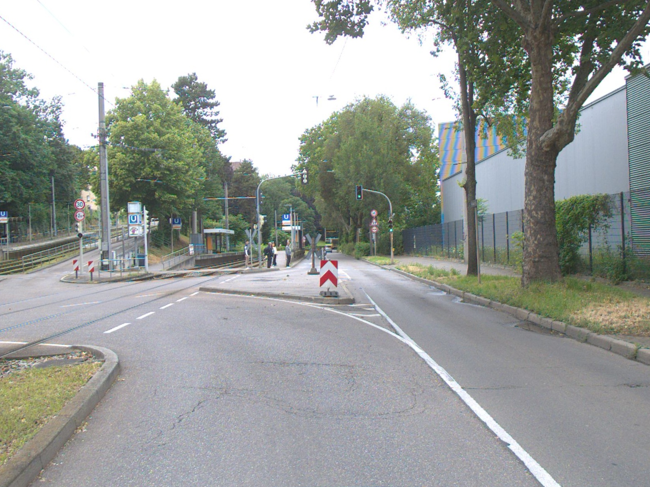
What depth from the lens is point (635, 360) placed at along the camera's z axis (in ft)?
31.3

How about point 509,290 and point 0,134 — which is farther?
point 0,134

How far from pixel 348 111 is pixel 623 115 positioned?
47259mm

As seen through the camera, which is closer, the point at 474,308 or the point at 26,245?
the point at 474,308

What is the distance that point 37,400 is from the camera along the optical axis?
20.5 ft

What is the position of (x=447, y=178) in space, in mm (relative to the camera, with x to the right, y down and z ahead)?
(11819, -5989, 65284)

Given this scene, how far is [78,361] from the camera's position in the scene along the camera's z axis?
9107 mm

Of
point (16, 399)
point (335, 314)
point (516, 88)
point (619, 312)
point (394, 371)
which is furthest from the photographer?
point (516, 88)

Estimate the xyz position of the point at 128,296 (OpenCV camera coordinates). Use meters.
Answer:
(-6.53, 1.67, 22.49)

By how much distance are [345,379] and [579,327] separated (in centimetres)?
588

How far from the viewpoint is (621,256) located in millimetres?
20342

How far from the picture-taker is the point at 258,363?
9.02 m

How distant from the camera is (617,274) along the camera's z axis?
795 inches

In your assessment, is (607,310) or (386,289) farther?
(386,289)

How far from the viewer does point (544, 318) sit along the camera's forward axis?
13769 mm

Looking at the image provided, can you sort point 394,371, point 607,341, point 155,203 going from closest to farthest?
point 394,371 < point 607,341 < point 155,203

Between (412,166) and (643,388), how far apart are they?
64867mm

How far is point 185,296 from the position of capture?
68.2 ft

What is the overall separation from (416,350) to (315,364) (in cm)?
199

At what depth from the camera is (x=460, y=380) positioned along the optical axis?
792 centimetres

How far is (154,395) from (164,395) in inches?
4.2

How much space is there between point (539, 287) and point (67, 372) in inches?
440

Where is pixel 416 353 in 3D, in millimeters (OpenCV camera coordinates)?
(1359, 1553, 10014)
